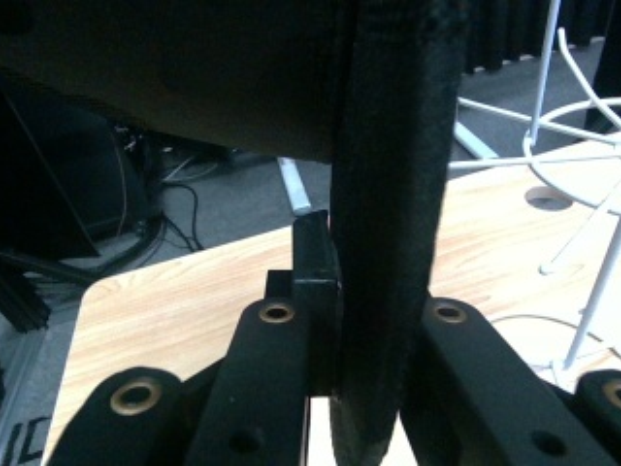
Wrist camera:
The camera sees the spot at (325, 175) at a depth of 1.66 metres.
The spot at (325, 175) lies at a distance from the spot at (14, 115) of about 1.02 metres.
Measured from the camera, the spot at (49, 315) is 1.29 metres away.
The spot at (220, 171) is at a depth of 1.85 metres.
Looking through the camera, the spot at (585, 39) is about 2.15 metres away.
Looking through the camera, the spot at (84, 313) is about 0.46 metres away.
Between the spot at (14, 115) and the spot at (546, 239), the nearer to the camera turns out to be the spot at (546, 239).
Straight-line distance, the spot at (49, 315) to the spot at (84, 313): 1.02 metres.
